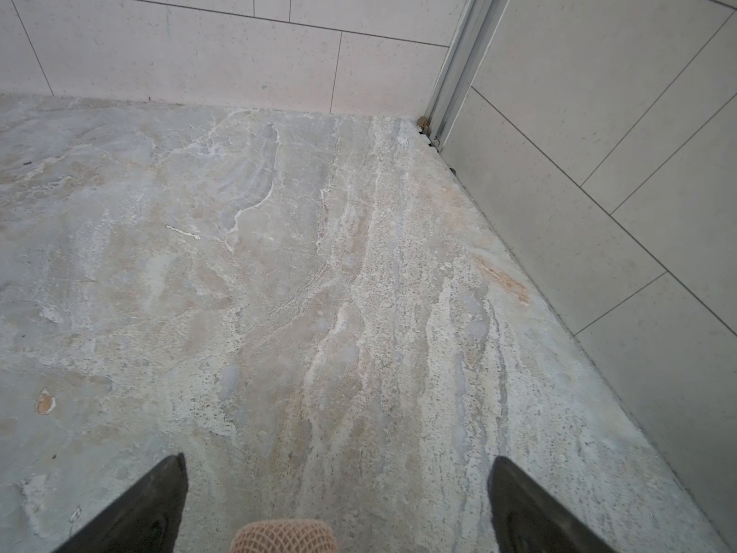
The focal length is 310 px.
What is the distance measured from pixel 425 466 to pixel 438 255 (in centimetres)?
16.1

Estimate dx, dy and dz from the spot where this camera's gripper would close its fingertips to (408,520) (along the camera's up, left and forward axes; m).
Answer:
(-0.055, -0.033, 0.059)

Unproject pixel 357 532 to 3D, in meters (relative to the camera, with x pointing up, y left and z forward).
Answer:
(-0.112, 0.005, 0.139)

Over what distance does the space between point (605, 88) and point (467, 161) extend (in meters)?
0.159

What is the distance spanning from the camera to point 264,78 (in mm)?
372

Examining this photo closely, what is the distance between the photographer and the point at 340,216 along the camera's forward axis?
0.916 ft

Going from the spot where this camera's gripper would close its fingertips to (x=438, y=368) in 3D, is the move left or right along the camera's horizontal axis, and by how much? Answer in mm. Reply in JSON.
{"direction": "right", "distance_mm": 58}

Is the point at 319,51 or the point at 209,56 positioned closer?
the point at 209,56

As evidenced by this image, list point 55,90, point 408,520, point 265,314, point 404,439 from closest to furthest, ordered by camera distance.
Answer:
point 408,520, point 404,439, point 265,314, point 55,90

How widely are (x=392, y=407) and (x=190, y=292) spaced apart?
14.6cm

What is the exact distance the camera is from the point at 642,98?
0.280 metres

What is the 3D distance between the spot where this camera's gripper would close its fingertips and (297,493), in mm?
70

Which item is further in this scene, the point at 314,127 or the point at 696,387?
the point at 314,127

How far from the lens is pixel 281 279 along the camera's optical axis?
8.58 inches

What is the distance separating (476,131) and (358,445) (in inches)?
15.56

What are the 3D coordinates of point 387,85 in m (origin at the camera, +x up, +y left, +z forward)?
(0.233, -0.020, 0.432)

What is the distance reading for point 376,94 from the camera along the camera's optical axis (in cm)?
43.4

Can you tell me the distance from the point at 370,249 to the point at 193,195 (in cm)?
15.4

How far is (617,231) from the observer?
0.973ft

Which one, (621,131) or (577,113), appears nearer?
(621,131)

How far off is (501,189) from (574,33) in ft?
0.448

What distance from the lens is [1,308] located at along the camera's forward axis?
151mm

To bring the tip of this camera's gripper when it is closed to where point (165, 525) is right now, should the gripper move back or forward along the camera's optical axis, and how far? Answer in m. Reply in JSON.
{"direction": "back", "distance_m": 0.019}

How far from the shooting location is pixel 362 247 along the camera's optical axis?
0.859 feet

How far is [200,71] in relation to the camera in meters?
0.344

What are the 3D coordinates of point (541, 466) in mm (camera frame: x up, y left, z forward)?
(-104, -99, 188)

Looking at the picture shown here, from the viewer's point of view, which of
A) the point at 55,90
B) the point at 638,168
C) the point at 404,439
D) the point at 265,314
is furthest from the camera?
the point at 55,90
